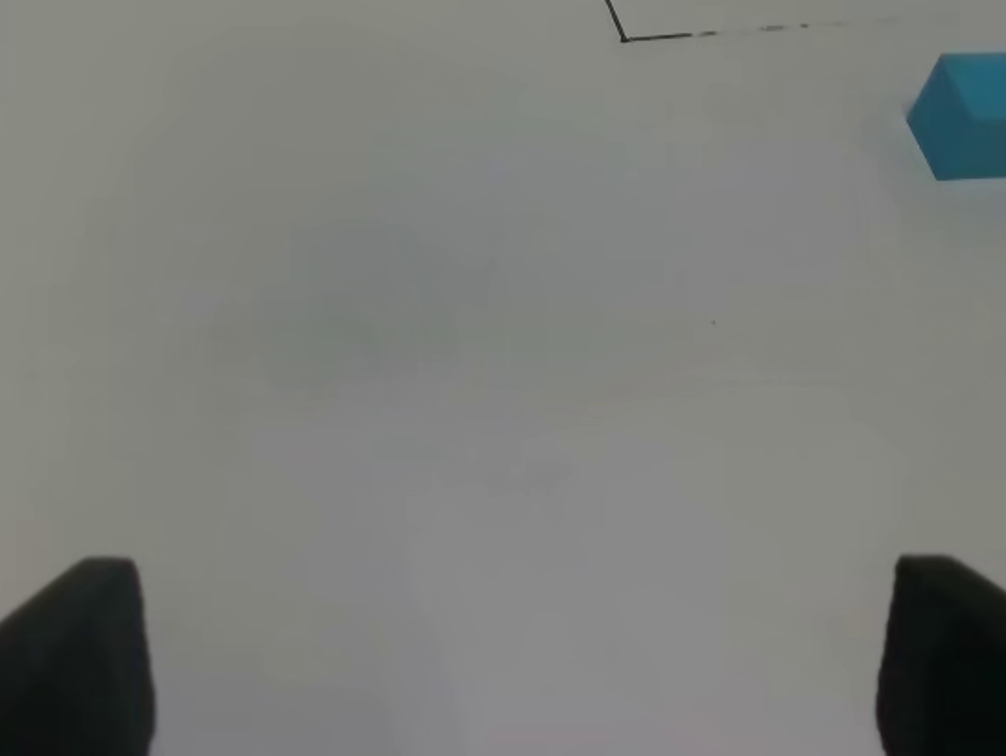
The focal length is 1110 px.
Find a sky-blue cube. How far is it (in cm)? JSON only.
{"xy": [981, 115], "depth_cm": 47.9}
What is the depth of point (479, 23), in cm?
54.3
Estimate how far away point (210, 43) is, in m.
0.516
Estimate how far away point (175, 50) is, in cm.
51.1
